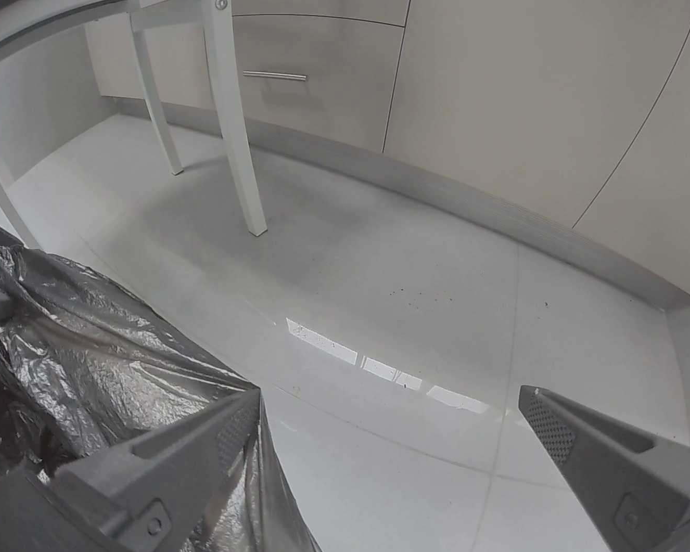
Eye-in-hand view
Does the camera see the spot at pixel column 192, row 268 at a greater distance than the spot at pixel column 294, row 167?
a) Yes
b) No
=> b
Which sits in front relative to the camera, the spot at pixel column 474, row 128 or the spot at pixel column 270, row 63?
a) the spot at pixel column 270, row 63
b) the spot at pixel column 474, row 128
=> b
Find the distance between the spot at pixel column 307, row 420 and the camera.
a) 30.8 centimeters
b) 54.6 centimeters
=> a
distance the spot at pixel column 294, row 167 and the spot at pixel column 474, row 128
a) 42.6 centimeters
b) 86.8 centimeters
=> a
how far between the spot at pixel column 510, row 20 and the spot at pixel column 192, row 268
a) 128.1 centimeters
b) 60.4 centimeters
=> b
